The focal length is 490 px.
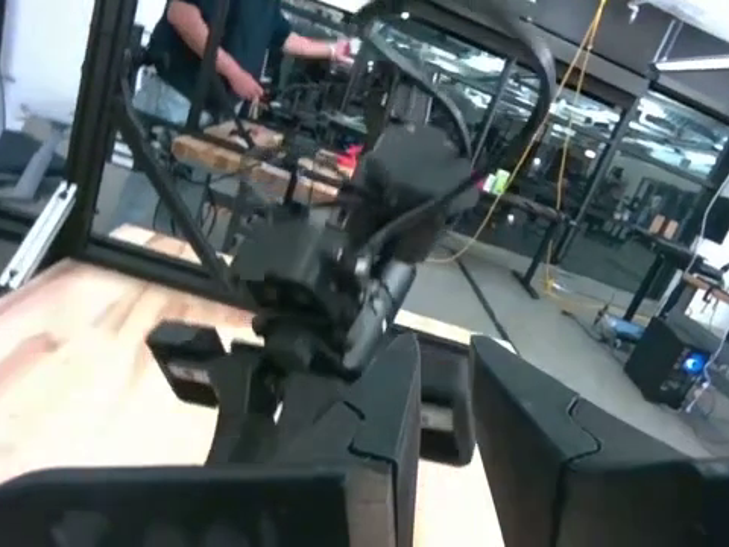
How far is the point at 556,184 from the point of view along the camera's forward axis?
4824 millimetres

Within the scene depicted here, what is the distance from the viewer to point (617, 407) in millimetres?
2900

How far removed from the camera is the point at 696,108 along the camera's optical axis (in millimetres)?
4561

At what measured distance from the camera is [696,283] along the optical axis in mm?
3336

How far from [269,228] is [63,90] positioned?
281.7cm

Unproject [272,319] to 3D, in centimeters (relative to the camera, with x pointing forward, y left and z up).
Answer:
(26.1, 4.7, -2.4)

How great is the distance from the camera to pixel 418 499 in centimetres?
51.1

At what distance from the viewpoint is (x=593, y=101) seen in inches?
181.33

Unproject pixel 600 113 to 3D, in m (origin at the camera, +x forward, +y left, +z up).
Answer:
(4.630, -2.312, 1.569)

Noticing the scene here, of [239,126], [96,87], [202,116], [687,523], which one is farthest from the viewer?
[239,126]

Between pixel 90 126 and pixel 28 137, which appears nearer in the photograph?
pixel 90 126

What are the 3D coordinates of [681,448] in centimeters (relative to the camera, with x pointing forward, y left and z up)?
(269.3, -182.5, -101.2)

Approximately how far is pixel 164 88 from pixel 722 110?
16.746 feet

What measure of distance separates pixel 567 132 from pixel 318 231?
507.8 cm

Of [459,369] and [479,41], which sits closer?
[459,369]

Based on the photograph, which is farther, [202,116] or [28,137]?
[28,137]

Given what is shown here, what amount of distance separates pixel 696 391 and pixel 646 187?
242.8cm

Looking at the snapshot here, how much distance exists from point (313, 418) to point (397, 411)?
164 millimetres

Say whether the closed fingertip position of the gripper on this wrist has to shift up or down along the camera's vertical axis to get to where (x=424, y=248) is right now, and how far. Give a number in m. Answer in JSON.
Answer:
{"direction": "up", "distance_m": 0.032}

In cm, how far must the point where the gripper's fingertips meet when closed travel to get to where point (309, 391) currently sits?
14.0

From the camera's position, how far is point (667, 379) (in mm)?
3089

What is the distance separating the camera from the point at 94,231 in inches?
30.29

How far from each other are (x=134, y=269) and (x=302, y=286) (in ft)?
1.949

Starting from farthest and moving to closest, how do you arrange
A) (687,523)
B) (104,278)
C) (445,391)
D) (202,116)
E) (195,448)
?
(202,116) > (104,278) > (195,448) > (445,391) > (687,523)

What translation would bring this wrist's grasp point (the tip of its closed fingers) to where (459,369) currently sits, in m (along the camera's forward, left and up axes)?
(0.113, -0.023, -0.026)

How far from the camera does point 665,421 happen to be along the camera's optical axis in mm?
2946

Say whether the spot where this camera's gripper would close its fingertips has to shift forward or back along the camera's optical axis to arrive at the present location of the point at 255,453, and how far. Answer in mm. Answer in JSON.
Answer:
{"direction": "forward", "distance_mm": 125}
